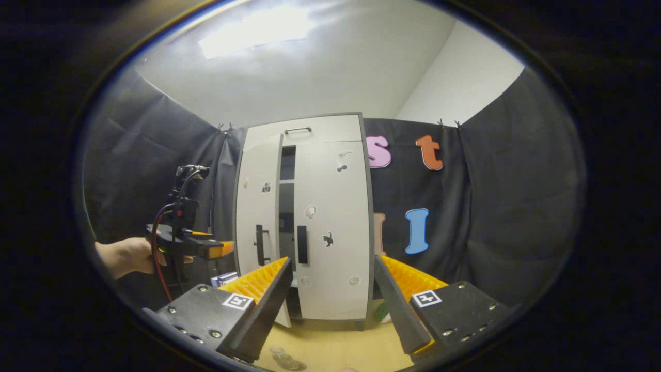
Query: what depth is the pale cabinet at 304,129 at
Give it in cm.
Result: 64.5 cm
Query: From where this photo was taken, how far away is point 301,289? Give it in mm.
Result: 479 mm
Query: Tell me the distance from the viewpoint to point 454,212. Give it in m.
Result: 0.838 m
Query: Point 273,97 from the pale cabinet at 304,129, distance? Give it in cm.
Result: 187.6 cm
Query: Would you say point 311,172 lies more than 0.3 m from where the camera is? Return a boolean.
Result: true
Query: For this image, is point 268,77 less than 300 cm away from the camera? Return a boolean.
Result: true
